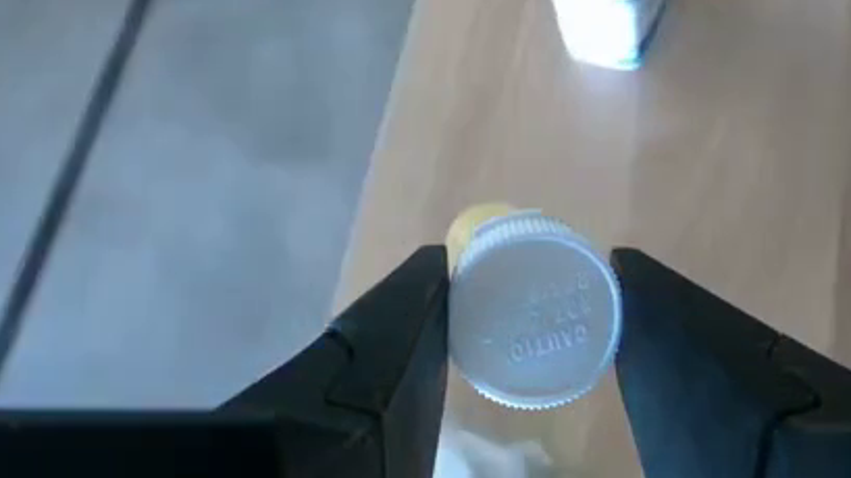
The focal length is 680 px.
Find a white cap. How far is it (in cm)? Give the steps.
Pixel: (537, 296)
Endpoints: (535, 213), (535, 408)
Span in pixels = 408 - 213 = 195 px
Physical span: about 2.8 cm
Distance from the camera = focal length * physical span / span in pixels = 680 * 2.8 / 195 = 9.8 cm
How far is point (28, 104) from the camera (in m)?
1.76
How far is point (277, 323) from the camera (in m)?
1.38
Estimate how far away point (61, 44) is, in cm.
179.9
